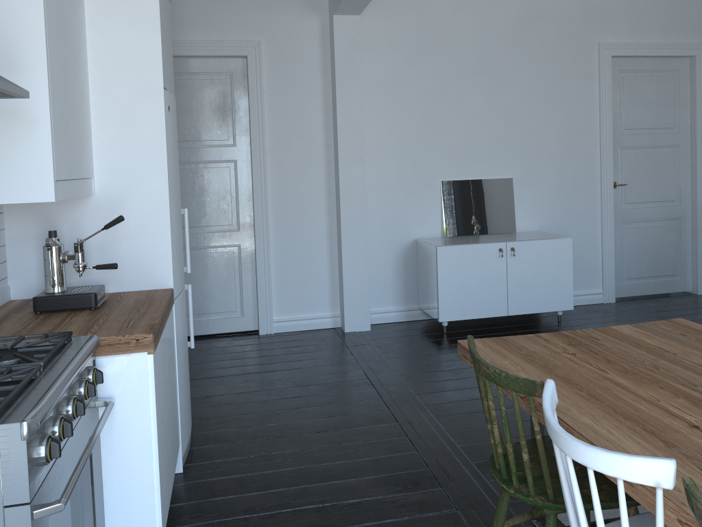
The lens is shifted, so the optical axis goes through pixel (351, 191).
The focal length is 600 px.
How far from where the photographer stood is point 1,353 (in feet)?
5.71

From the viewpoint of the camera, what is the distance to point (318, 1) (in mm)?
5145

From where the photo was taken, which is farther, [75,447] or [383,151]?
[383,151]

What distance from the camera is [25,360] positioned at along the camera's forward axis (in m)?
1.70

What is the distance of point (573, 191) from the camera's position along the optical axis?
18.7 ft

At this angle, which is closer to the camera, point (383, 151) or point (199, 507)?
point (199, 507)

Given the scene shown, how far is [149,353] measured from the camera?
2.04m

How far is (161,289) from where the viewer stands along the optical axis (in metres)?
2.79

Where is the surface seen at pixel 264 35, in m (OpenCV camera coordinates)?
(-0.73, -1.31, 5.06)

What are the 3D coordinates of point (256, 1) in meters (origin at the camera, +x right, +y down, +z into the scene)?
(-0.79, -1.59, 5.04)

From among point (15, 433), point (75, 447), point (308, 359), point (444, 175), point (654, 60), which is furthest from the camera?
point (654, 60)

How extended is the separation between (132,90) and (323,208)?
2.67m

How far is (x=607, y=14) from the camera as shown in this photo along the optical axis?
5.70m

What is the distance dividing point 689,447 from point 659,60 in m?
5.30

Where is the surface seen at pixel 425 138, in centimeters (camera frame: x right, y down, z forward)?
(66, -47, 538)

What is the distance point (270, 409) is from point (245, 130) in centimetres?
242

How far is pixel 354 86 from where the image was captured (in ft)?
16.5

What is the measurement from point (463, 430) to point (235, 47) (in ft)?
11.2

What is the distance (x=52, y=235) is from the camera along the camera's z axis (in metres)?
2.44

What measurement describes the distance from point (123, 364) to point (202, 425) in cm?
152

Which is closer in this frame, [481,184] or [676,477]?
[676,477]

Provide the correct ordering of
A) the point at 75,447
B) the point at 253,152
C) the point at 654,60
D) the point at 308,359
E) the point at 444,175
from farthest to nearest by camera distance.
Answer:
the point at 654,60 > the point at 444,175 > the point at 253,152 > the point at 308,359 > the point at 75,447

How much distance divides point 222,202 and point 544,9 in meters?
3.41
